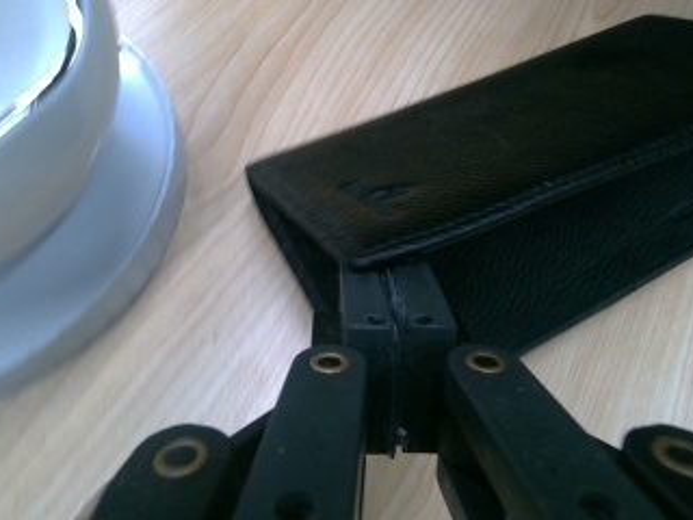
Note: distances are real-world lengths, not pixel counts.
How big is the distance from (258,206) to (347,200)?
5.4 cm

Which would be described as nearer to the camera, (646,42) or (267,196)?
(267,196)

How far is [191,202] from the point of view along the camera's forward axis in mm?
172

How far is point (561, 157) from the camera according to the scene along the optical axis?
120 millimetres

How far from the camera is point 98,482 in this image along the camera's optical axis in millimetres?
129

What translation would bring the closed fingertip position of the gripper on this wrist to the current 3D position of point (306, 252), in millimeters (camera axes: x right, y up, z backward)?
(-19, 10, -41)

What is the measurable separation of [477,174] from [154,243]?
0.343ft

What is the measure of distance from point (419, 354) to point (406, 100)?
5.88 inches

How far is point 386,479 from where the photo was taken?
0.135 metres

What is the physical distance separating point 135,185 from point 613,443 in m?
0.173

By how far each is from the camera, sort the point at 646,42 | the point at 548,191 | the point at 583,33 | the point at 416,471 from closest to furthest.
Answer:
1. the point at 548,191
2. the point at 416,471
3. the point at 646,42
4. the point at 583,33

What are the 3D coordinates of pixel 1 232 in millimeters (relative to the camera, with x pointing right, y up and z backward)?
(-81, 6, -107)

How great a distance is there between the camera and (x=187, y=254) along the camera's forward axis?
0.531 ft

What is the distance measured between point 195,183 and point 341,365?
12.5 centimetres

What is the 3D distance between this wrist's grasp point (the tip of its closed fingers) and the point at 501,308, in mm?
61

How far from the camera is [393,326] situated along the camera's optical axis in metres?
0.080

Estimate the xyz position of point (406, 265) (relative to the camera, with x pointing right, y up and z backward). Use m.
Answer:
(0.012, -0.001, -0.096)

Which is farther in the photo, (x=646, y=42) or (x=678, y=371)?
(x=646, y=42)

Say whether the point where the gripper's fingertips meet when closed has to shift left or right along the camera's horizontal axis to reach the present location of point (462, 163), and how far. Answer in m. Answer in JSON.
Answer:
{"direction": "right", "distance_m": 0.026}

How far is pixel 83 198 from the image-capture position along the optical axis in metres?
0.154

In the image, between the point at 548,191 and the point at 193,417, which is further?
the point at 193,417

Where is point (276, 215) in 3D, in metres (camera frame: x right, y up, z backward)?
(-0.024, 0.015, -0.162)

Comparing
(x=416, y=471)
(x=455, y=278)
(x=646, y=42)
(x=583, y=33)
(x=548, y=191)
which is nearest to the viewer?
(x=548, y=191)

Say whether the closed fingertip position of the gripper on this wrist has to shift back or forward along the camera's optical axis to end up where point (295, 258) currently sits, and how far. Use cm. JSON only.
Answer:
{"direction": "forward", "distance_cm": 4.3}

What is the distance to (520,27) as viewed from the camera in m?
0.227

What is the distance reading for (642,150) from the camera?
0.380 feet

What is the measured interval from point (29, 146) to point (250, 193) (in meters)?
0.082
